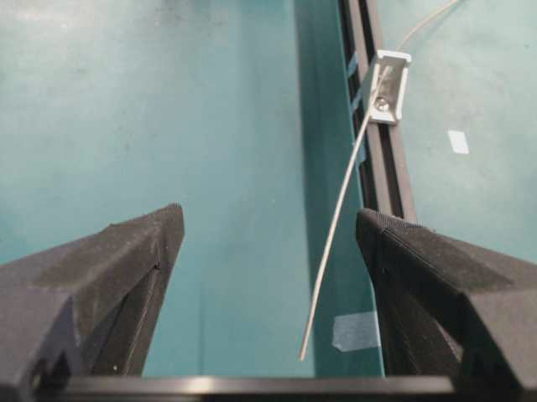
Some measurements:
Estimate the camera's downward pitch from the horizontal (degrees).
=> 56°
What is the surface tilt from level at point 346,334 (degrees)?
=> 1°
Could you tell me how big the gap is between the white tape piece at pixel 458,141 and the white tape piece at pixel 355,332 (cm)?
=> 13.2 cm
